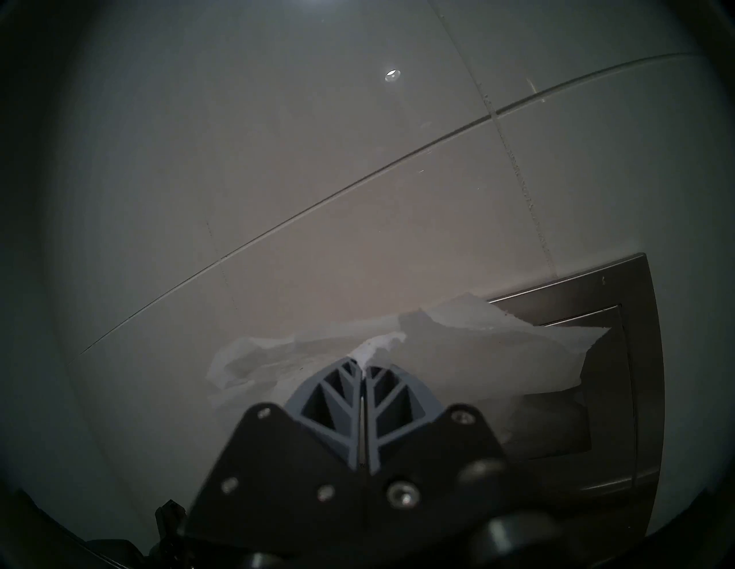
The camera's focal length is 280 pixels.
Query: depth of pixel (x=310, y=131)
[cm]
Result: ~23.4 centimeters
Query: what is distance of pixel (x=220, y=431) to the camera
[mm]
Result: ~371 millimeters
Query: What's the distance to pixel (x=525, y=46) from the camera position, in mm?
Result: ~156 millimeters
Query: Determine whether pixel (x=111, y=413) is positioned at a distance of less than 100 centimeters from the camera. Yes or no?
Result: Yes
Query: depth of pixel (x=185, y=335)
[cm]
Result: ~36.2 centimeters
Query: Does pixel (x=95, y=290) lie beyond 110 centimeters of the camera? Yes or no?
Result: No
